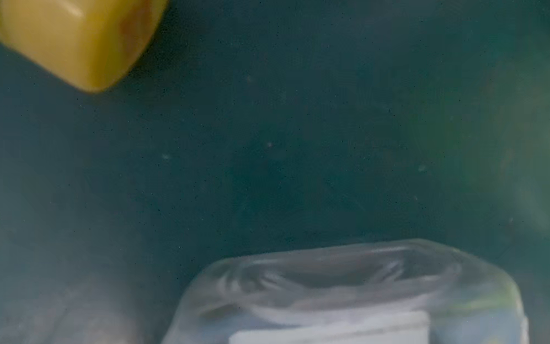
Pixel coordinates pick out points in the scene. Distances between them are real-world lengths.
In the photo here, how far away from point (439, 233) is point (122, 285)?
8.1 cm

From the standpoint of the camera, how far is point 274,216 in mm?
94

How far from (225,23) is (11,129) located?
4.9 centimetres

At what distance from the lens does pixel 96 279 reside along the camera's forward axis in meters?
0.09

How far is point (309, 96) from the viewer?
9.2 centimetres

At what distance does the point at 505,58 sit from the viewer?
0.09 meters

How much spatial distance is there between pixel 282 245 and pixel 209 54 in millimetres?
45

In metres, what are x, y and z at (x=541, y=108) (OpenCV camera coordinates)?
(0.074, -0.017, 0.092)

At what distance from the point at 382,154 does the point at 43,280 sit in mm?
83

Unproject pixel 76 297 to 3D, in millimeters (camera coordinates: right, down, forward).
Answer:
(-44, 28, 94)

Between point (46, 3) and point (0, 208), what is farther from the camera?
point (0, 208)

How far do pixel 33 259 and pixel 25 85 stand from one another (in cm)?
3.5

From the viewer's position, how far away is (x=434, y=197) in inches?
3.72

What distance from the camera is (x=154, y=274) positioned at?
0.310 ft

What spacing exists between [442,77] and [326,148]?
0.04 m

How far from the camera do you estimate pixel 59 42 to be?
2.61 inches

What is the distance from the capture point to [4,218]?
93mm

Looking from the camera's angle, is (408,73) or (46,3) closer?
(46,3)

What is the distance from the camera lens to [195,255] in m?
0.09

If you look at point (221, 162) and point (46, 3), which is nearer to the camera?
point (46, 3)

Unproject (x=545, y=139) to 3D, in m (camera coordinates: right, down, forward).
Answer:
(0.077, -0.009, 0.093)
